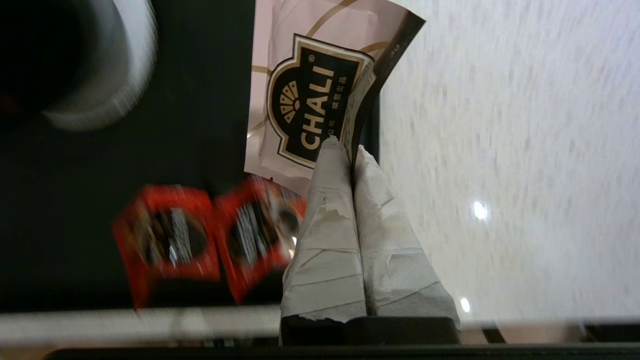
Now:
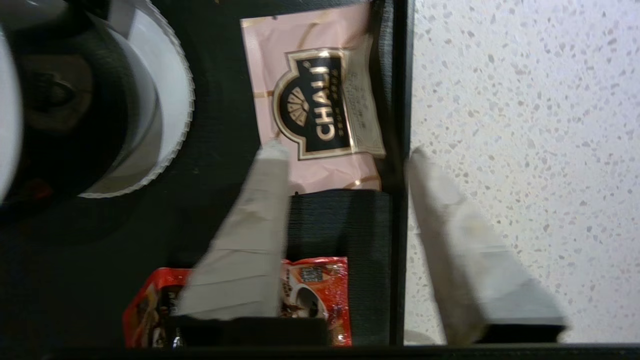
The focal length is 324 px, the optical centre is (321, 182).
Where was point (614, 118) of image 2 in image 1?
[615, 15]
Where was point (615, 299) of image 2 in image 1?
[589, 212]
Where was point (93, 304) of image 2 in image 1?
[94, 219]
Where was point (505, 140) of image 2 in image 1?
[486, 47]
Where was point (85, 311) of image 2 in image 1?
[89, 226]
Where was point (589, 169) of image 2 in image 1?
[578, 78]
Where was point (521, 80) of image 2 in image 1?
out of view
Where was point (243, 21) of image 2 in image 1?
out of view
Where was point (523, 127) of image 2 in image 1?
[508, 31]
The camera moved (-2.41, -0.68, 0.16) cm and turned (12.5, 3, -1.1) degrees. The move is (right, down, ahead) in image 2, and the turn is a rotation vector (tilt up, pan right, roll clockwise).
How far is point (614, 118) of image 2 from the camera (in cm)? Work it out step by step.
Match in image 1: (615, 15)
Lens distortion: small
With the camera's turn undone = (615, 15) rotated by (-12.5, -3, 1.1) degrees = (567, 106)
Parallax in x = 567 - 614 = -47 px
Pixels from centre = 567 - 321 = 246 px
Depth = (focal length * move right - pixels from centre * move ahead) / parallax = (324 * (-2.41) - 246 * 0.16) / (-47) = (-780.84 - 39.36) / (-47) = -820.2 / (-47) = 17.5 cm
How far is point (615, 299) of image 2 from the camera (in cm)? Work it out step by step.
Match in image 1: (589, 212)
Lens distortion: small
With the camera's turn undone = (589, 212) rotated by (-12.5, -3, 1.1) degrees = (572, 288)
Parallax in x = 572 - 615 = -43 px
Pixels from centre = 572 - 321 = 251 px
Depth = (focal length * move right - pixels from centre * move ahead) / parallax = (324 * (-2.41) - 251 * 0.16) / (-43) = (-780.84 - 40.16) / (-43) = -821 / (-43) = 19.1 cm
